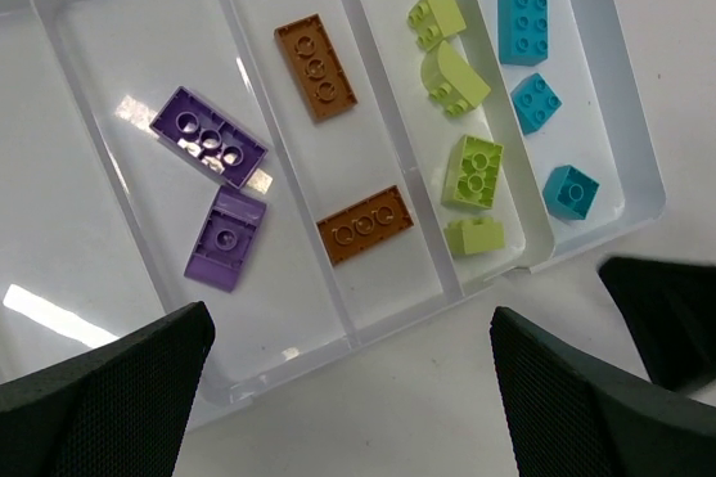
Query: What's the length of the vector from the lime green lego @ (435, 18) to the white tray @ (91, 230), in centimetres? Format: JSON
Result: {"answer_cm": 26.1}
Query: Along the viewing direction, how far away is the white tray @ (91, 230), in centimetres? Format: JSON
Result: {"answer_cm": 31.0}
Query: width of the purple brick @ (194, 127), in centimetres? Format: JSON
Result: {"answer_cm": 3.0}
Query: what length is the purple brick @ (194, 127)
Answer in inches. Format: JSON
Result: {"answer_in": 2.5}
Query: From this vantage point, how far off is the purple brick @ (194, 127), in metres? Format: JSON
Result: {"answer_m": 0.303}
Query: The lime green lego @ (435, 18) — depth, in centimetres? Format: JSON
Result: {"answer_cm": 33.7}
